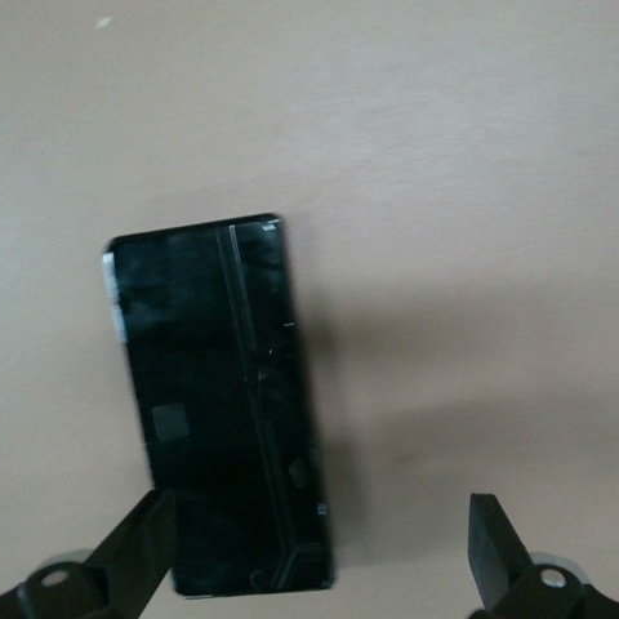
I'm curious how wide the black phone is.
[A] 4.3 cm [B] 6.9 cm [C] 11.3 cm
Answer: B
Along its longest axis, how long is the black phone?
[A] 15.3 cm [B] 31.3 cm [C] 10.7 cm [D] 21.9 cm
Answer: A
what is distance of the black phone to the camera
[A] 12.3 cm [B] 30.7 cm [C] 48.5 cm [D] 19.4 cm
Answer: D
